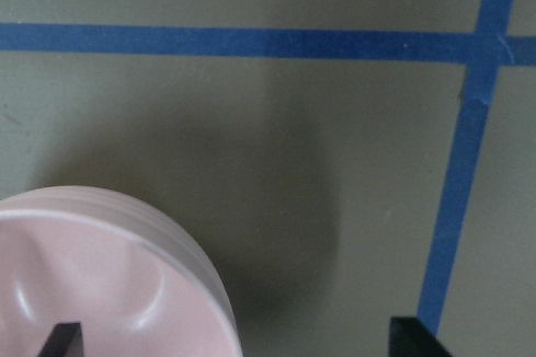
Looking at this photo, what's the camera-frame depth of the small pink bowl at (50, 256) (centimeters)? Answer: ~21 cm.
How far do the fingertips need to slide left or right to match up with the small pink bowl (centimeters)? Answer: Left: 7 cm.
